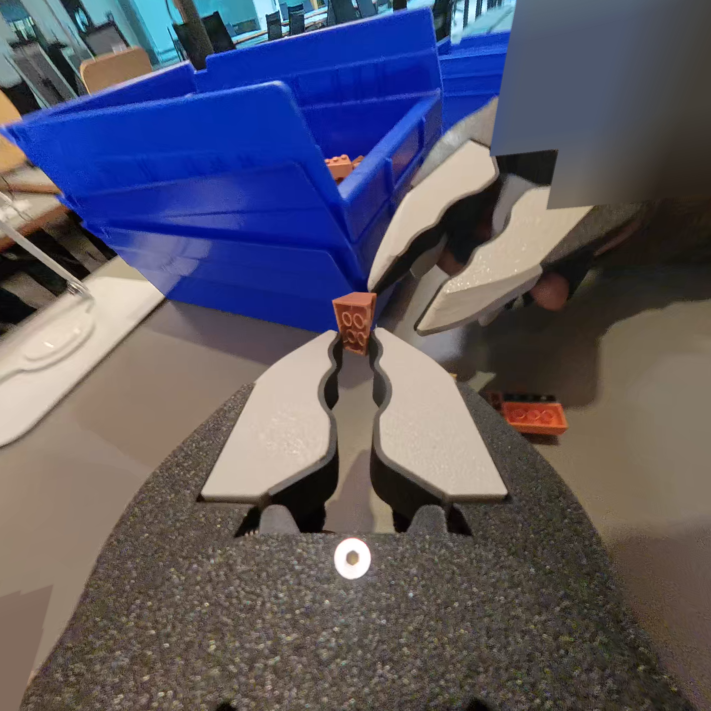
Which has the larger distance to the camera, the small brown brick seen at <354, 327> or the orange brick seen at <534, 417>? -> Probably the orange brick.
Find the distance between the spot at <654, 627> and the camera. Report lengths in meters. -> The spot at <654, 627> sits about 0.131 m away.
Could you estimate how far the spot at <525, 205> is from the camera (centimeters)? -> Around 13.2 cm.
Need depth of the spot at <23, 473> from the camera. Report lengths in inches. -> Roughly 9.6 in from the viewpoint.
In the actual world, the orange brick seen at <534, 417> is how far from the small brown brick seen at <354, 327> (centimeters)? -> My estimate is 13.3 cm.
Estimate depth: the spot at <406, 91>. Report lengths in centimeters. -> Its depth is about 27.0 cm.
